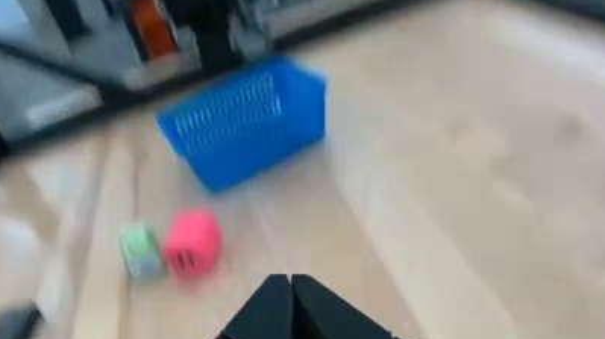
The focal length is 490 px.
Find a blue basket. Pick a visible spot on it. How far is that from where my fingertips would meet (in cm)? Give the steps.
Where the fingertips would meet: at (288, 293), depth ≈ 10.9 cm
Blue basket: at (232, 138), depth ≈ 43.7 cm
Forward = object depth - fingertip depth = 43.7 - 10.9 = 32.8 cm
Right of the fingertips ≈ -1.8 cm
Down from the fingertips ≈ -8.2 cm
Straight-line distance = √(forward² + right² + down²) = √(32.8² + (-1.8)² + (-8.2)²) = 33.9 cm
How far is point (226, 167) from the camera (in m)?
0.45
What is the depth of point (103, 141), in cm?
66.4
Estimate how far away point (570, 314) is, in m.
0.26
